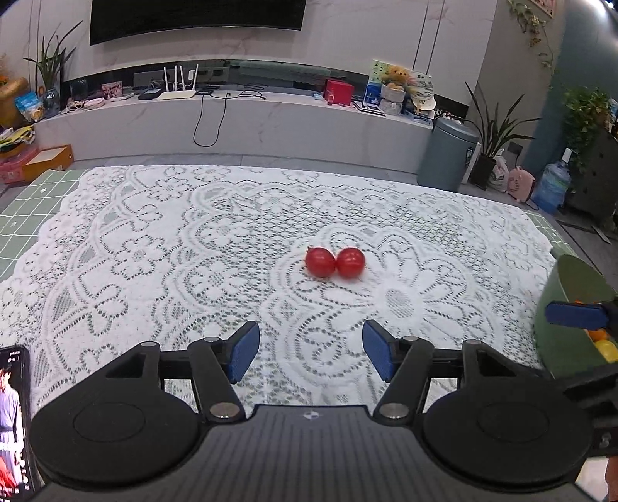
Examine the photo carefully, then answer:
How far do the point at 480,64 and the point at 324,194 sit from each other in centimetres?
189.2

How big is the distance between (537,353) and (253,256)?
34.6 centimetres

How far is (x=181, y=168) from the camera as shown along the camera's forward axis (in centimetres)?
42.1

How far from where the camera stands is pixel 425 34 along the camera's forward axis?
1240 millimetres

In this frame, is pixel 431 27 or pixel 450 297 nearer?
pixel 450 297

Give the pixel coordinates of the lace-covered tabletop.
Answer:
(154,251)

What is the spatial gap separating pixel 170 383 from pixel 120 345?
0.190 ft

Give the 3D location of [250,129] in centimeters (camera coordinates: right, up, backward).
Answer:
(-30.3, 65.2, -135.3)

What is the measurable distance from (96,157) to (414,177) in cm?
190.6

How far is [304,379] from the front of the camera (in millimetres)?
205

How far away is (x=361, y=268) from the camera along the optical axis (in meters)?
0.283

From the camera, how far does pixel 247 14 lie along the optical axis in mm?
1051

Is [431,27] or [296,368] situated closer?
[296,368]

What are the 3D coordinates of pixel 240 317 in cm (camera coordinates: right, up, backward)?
(-5.9, -5.2, -23.7)

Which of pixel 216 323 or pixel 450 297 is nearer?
pixel 216 323

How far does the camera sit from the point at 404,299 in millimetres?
282

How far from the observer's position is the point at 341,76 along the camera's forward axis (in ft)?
4.799

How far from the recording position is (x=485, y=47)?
1260mm
